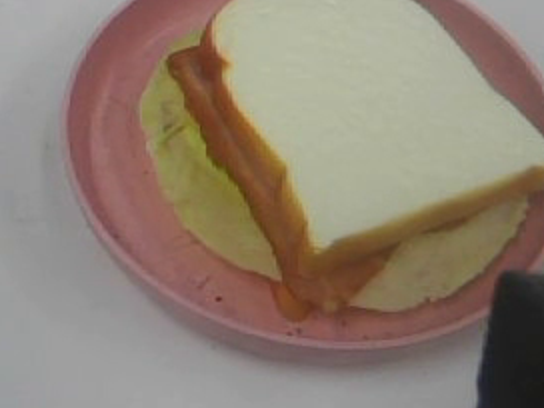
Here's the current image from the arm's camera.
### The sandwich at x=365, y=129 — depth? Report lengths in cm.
39.1 cm.

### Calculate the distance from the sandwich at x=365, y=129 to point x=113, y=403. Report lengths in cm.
14.0 cm.

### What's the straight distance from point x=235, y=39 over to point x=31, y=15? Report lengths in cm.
12.8 cm.

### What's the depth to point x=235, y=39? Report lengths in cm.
41.2 cm.

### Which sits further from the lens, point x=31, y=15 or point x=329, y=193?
Point x=31, y=15.

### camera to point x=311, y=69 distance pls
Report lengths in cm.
40.6 cm.

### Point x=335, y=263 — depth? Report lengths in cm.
37.1 cm.

